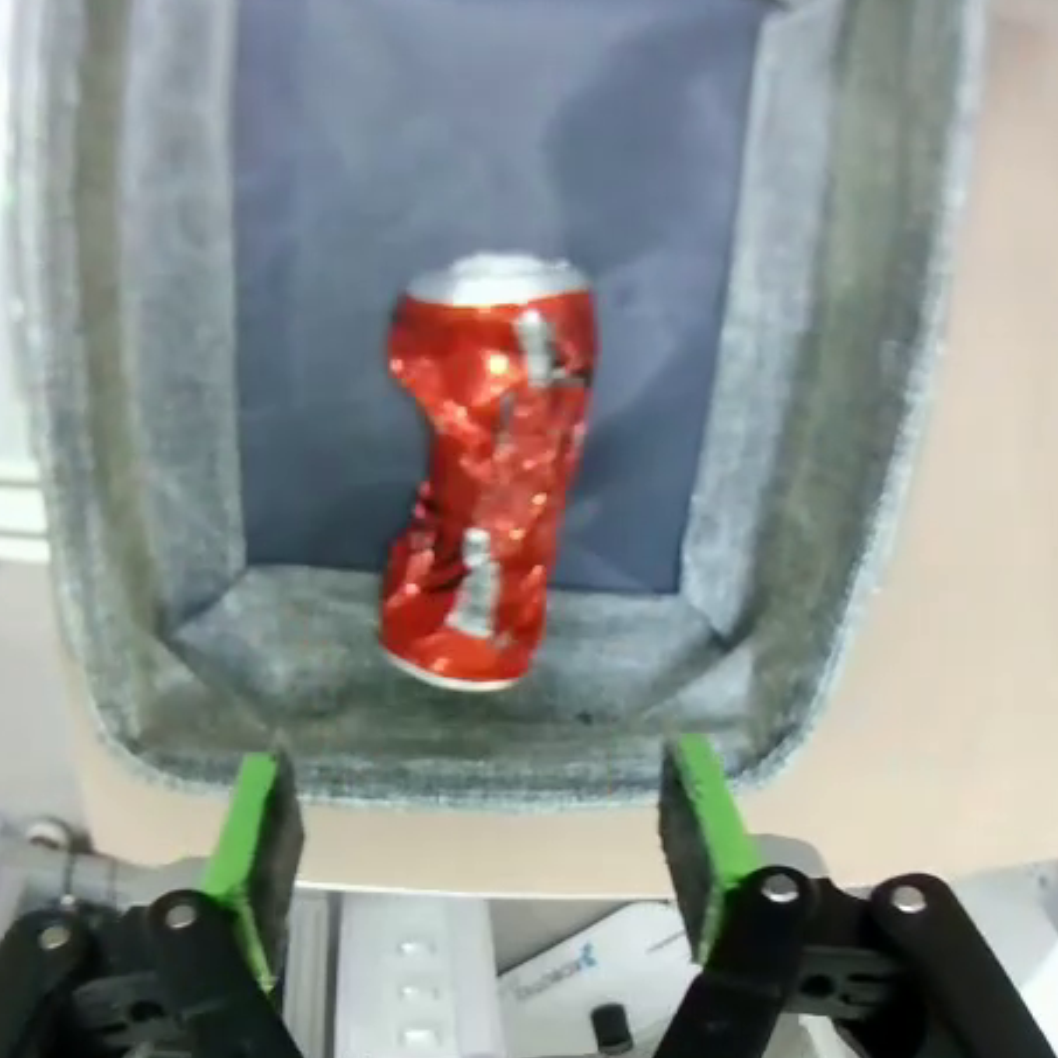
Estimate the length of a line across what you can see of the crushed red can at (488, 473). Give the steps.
Actual span: about 12.9 cm
Opposite edges: (481, 690), (497, 256)
Span in pixels = sqrt((497 - 481)^2 + (690 - 256)^2) = 434 px
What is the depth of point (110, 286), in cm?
22.7
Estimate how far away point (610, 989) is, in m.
1.66
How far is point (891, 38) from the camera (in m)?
0.18
